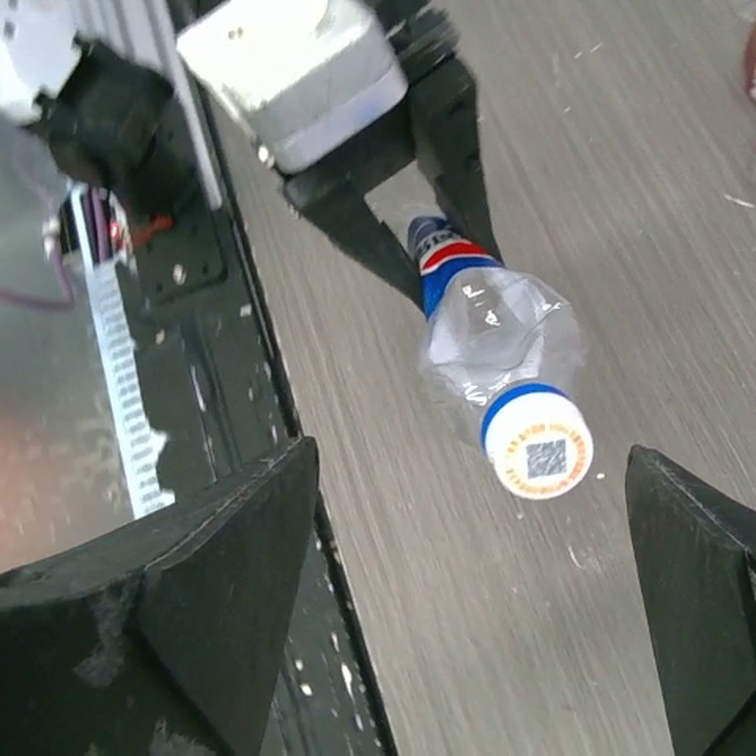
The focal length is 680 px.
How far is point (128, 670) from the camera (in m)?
0.072
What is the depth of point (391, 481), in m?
0.490
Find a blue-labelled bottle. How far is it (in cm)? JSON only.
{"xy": [503, 345], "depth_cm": 24.5}
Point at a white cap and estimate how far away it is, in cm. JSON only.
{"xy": [534, 437], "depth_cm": 19.6}
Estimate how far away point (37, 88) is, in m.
0.423
